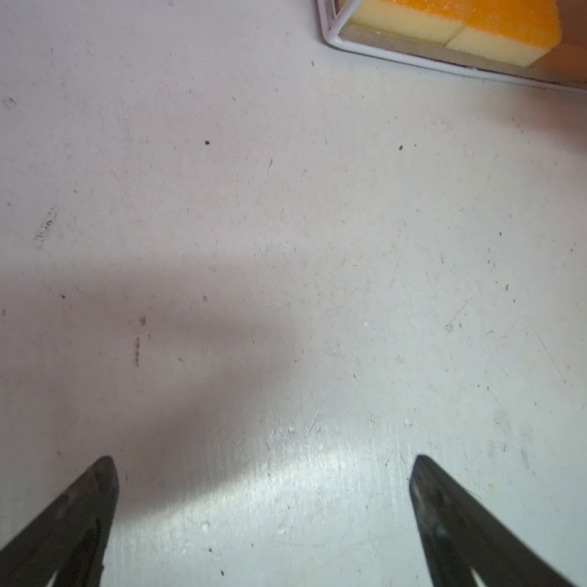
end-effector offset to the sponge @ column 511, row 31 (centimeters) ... 13.7 right, 12.5 up, 15.5 forward
